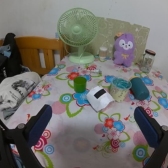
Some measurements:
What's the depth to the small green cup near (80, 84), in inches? The camera is 14.4 inches from the small green cup near (80, 84).
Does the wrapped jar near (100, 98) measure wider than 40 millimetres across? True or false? true
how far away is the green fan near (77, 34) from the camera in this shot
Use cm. The green fan near (77, 34) sits about 46.0 centimetres away.
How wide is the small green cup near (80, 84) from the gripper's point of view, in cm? Approximately 4.8 centimetres.
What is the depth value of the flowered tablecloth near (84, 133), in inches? Depth: 9.9 inches.
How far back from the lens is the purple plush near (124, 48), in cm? It's roughly 58.0 centimetres from the lens.
